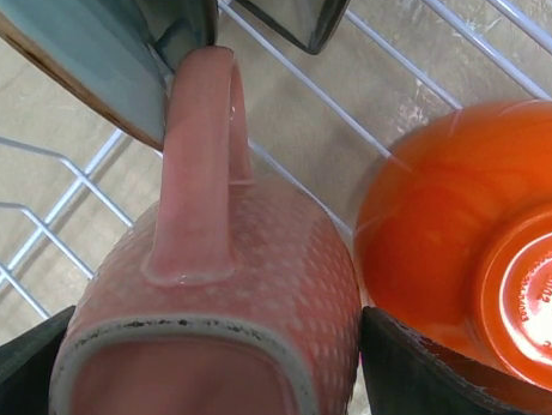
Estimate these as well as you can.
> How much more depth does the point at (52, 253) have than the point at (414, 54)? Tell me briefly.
The gap is 0.033 metres.
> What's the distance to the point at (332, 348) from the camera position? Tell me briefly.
The camera is 0.100 metres from the point at (332, 348).
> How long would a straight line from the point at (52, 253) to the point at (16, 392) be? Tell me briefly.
~0.177 metres
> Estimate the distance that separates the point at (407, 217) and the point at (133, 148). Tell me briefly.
Around 0.133 metres.
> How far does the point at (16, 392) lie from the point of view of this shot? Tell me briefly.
About 0.085 metres from the camera.
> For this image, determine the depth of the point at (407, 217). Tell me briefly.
I'd say 0.159 metres.
